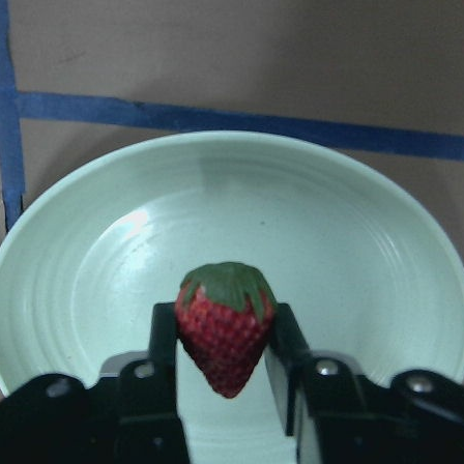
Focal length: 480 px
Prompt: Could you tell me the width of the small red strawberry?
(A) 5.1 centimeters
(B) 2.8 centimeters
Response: B

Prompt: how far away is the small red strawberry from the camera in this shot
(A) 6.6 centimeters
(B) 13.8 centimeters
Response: B

